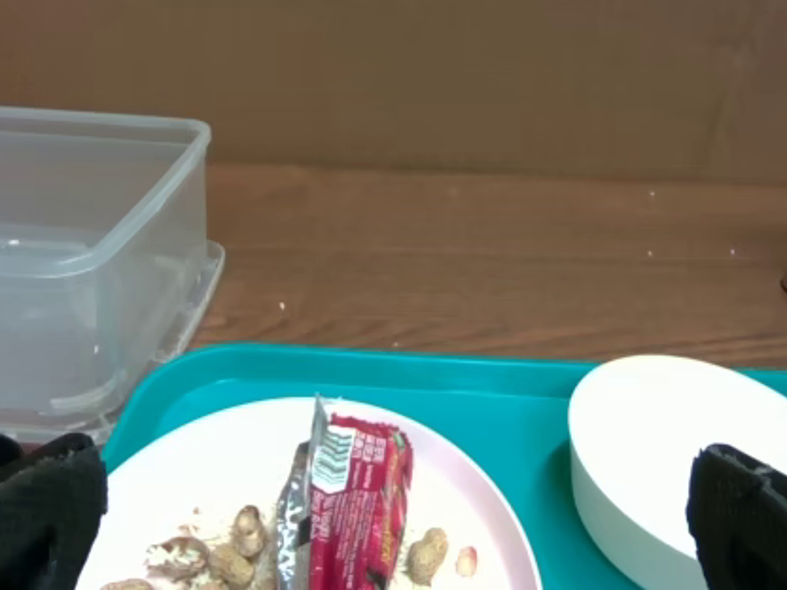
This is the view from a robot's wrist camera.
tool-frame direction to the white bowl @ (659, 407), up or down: Down.
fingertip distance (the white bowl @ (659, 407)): 0.26 m.
